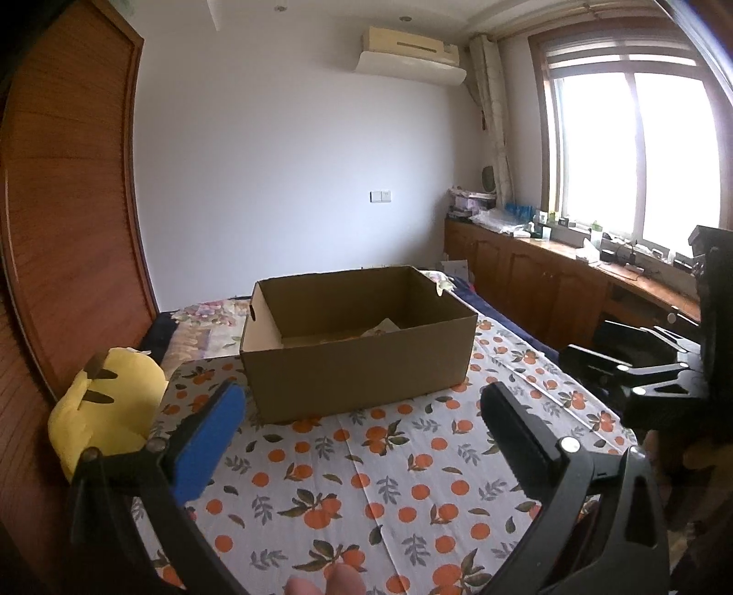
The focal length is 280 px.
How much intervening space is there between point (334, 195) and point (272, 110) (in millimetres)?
827

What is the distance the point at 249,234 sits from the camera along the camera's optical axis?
1.926 m

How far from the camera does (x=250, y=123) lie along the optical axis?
159.2cm

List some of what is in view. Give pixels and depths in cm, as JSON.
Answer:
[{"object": "white sheet", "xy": [348, 462], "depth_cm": 29.3}, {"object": "cardboard box", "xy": [358, 366], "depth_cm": 33.7}]

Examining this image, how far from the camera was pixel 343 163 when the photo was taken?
6.279ft

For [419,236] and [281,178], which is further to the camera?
[419,236]

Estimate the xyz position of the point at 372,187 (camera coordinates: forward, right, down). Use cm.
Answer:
(205.0, 6.4, -90.0)

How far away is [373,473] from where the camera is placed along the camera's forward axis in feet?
0.914

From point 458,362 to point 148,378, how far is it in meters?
0.625

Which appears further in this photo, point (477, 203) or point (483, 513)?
point (477, 203)

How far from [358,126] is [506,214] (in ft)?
4.258

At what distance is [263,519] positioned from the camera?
0.215 metres

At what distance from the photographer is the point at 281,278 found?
1.653 feet

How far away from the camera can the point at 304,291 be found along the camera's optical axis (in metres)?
0.524

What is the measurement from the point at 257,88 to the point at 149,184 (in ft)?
3.492

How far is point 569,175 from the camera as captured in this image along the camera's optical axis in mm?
1486

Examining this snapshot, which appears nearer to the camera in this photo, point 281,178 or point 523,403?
point 523,403

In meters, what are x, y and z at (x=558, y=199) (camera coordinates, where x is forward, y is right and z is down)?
(1.607, 1.429, -0.770)
